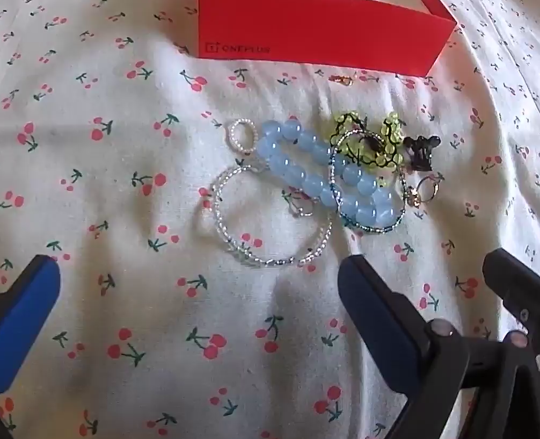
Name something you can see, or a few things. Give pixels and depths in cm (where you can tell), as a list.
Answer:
- clear bead bangle (272,217)
- blue bead bracelet (323,171)
- open red box (313,37): 18.2 cm
- dark hair clip (420,150): 18.6 cm
- cherry-print sheet (157,128): 16.2 cm

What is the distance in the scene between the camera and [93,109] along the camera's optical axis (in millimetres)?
158

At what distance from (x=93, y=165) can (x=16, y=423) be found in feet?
0.469

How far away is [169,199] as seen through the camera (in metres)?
0.154

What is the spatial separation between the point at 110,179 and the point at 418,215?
174mm

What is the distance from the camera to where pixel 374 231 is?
0.570 feet

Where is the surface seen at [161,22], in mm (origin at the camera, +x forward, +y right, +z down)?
(186, -69, -133)

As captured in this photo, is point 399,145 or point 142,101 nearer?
point 142,101

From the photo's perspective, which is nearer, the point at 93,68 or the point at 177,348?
the point at 177,348

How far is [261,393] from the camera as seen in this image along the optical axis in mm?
136

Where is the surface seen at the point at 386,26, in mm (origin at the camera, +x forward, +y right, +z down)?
(176, 81, -116)

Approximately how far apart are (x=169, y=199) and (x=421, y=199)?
0.147 m

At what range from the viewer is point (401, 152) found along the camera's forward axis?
0.650 feet

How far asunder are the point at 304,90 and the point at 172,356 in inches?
6.44

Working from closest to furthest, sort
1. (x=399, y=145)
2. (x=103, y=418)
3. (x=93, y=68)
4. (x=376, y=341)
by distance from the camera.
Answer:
(x=376, y=341) < (x=103, y=418) < (x=93, y=68) < (x=399, y=145)

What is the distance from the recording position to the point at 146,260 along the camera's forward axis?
14.2 cm

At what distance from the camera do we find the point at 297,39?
0.183m

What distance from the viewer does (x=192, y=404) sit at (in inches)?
5.04
